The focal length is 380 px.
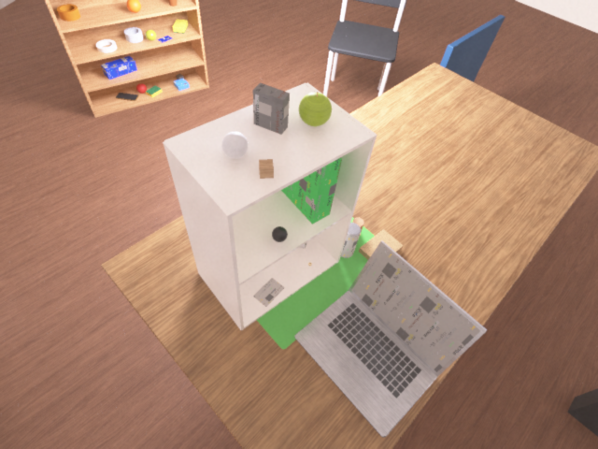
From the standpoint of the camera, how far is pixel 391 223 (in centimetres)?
137.3

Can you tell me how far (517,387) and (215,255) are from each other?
1.536 m

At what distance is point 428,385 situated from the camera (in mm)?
1024

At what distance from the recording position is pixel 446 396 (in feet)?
5.326

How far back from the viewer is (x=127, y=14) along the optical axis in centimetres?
225.0

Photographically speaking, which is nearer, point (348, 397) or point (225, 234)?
point (225, 234)

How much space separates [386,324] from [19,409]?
4.785 feet

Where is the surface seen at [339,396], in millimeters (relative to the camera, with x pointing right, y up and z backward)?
(108, -454, -1003)

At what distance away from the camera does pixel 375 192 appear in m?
1.460

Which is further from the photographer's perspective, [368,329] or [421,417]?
[421,417]

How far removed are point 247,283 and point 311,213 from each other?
34.7 cm

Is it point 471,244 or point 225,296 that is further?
point 471,244

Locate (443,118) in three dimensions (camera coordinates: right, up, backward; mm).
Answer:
(679, 499, -1781)

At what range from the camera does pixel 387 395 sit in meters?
1.001

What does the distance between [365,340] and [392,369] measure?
0.342 feet

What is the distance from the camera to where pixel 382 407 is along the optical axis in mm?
982

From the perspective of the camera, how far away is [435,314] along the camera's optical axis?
100.3 centimetres
